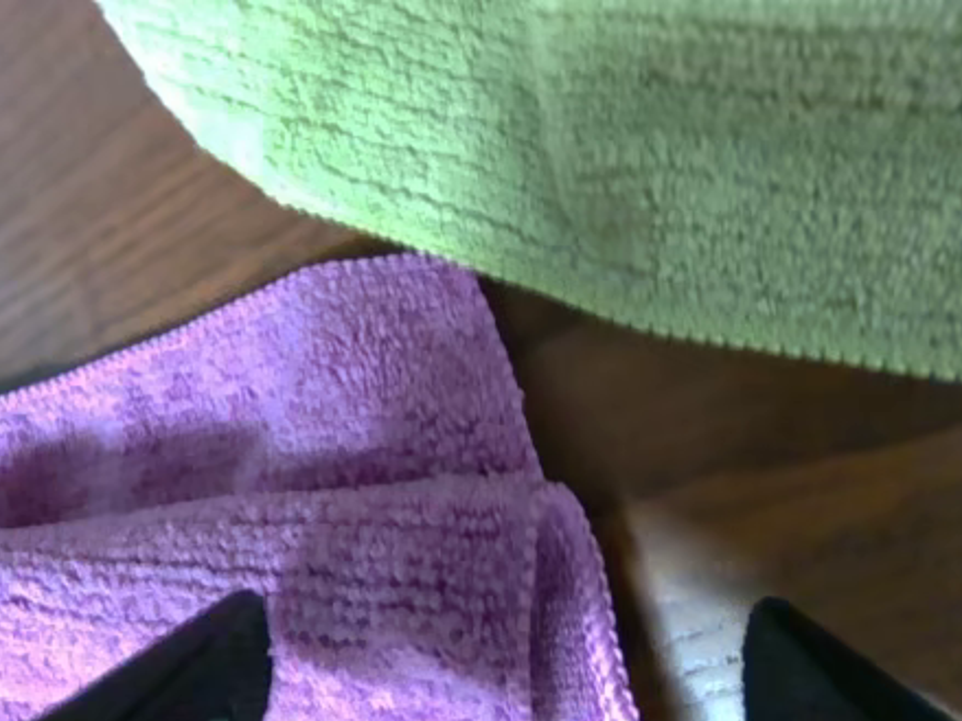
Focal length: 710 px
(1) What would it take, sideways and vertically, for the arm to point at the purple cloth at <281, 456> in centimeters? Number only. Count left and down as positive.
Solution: 4.0, -0.6
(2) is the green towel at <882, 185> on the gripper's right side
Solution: yes
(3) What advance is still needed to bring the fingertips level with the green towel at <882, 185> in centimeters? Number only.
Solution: 2.1
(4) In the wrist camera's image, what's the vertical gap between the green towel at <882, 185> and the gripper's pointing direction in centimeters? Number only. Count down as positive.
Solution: -5.8
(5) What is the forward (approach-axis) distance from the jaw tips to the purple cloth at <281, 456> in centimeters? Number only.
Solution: 4.1
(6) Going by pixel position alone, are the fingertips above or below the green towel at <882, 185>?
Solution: below
